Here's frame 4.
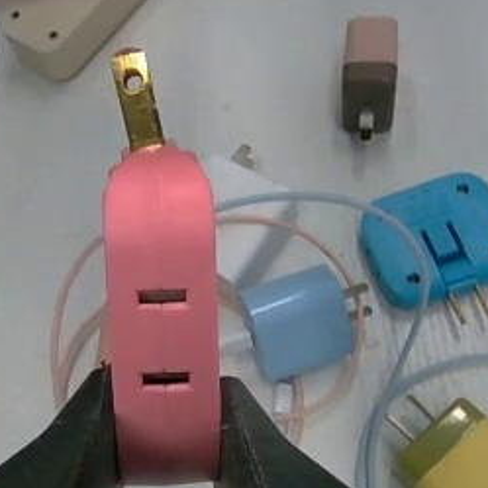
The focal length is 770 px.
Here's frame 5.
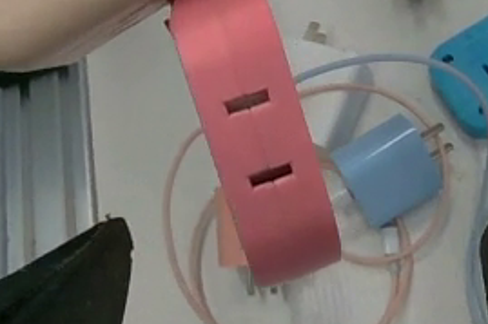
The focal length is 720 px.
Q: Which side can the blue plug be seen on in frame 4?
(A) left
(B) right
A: (B) right
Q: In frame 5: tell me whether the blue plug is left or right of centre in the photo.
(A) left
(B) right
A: (B) right
